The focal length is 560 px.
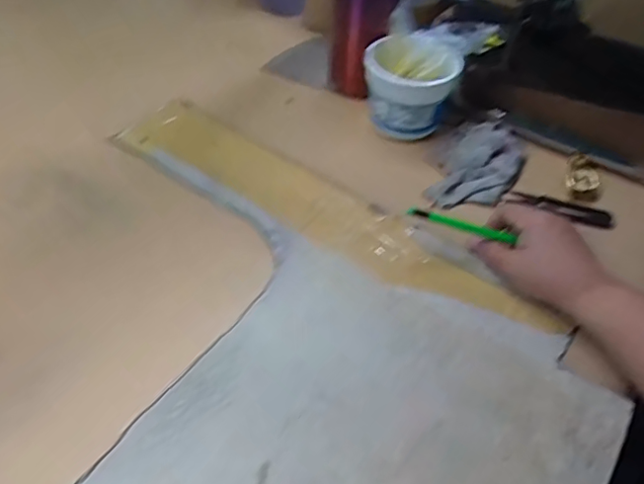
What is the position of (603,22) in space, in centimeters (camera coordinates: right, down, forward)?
(33.2, -25.9, 64.5)

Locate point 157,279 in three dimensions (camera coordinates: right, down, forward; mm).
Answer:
(-128, 29, 444)

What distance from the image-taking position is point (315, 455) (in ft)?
1.19

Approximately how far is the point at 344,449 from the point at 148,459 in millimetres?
123

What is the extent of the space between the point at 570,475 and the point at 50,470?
0.32 m

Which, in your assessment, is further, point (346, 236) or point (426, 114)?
point (426, 114)

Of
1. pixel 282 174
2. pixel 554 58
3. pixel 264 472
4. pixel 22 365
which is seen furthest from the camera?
pixel 554 58

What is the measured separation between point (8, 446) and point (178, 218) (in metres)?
0.21

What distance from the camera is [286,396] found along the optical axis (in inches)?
15.33

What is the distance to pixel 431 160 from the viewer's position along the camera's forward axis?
565mm

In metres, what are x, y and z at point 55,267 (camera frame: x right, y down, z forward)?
(-0.208, 0.020, 0.449)

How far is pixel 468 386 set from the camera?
1.287 feet

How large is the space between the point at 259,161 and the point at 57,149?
0.20 metres

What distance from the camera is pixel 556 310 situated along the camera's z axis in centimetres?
42.7

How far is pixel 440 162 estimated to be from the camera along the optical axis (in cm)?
55.9

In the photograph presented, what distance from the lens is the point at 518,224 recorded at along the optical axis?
1.483 feet

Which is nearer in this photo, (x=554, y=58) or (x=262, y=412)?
(x=262, y=412)

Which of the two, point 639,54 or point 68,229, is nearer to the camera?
point 68,229

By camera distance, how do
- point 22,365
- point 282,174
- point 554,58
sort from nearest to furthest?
point 22,365 → point 282,174 → point 554,58

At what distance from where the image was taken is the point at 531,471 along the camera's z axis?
35.7cm

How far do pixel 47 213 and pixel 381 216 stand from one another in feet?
0.96

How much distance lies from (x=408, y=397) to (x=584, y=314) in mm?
143

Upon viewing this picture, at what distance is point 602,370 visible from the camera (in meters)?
0.40
